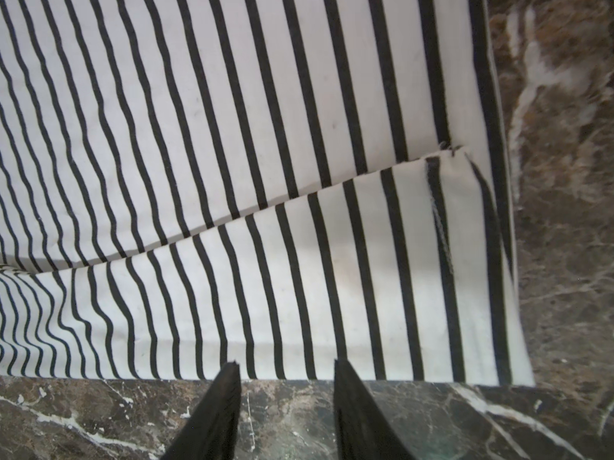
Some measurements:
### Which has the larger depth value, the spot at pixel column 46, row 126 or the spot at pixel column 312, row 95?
spot at pixel column 46, row 126

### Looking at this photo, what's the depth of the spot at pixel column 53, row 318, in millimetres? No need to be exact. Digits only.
200

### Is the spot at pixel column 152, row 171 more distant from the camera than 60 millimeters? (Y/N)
Y

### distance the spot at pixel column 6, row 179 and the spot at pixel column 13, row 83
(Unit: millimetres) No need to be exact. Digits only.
68

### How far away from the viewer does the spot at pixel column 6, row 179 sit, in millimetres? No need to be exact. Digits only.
182

